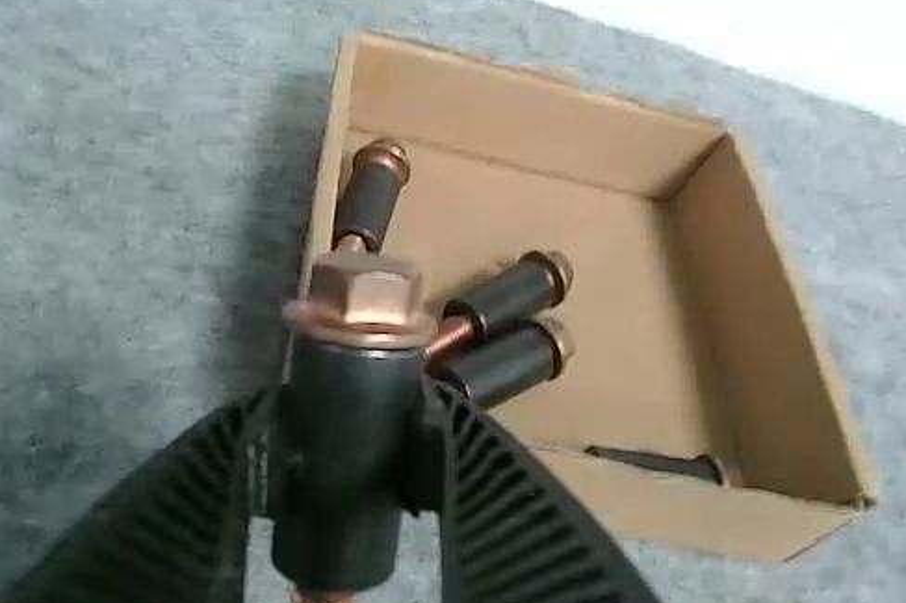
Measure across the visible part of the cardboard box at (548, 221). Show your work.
True size ≈ 20.5 cm
Edge pixels: (346, 41), (869, 507)
Size in the image = √((869 − 346)² + (507 − 41)²) = 700 px
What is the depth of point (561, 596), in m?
0.08
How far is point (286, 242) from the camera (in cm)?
26.8
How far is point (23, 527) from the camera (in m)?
0.18
